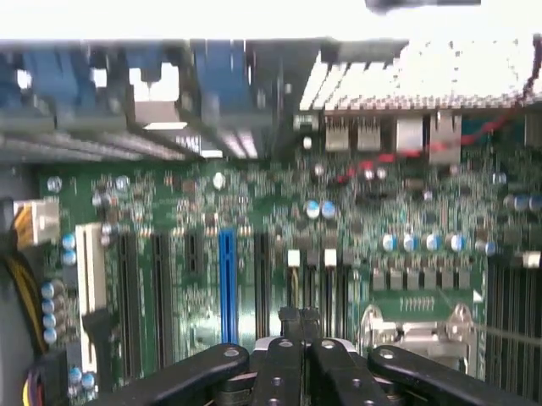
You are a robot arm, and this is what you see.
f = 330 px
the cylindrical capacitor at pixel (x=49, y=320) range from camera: 7.9 inches
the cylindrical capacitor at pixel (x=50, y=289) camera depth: 7.8 inches
